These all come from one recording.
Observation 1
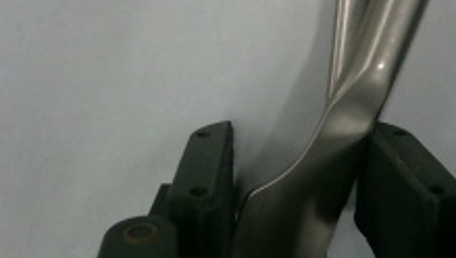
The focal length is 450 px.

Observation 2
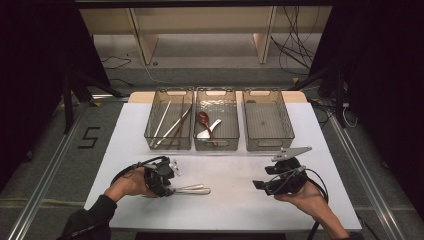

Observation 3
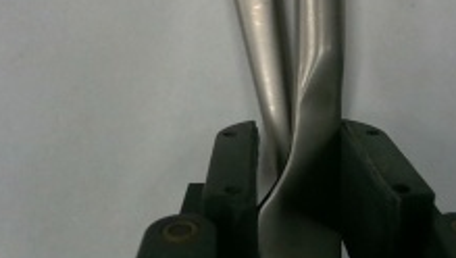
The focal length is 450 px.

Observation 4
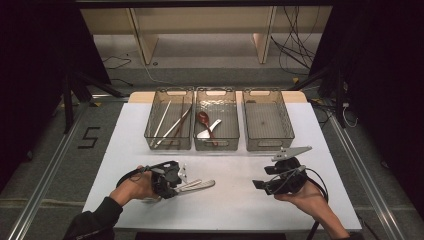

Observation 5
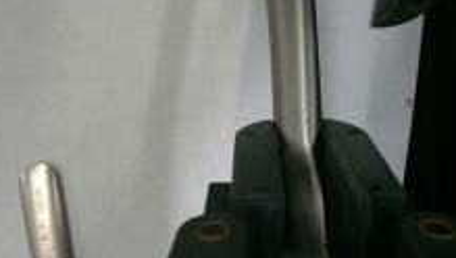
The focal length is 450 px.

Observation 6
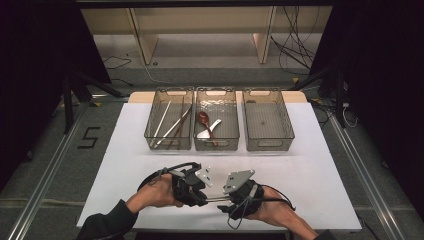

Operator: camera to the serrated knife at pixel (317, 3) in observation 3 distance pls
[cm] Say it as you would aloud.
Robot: nine centimetres
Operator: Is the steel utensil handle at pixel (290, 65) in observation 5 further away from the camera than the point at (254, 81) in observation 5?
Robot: no
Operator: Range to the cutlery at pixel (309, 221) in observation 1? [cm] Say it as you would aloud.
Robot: nine centimetres
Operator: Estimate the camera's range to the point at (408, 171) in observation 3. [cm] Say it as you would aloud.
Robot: seven centimetres
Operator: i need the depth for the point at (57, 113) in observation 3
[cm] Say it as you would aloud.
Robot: thirteen centimetres
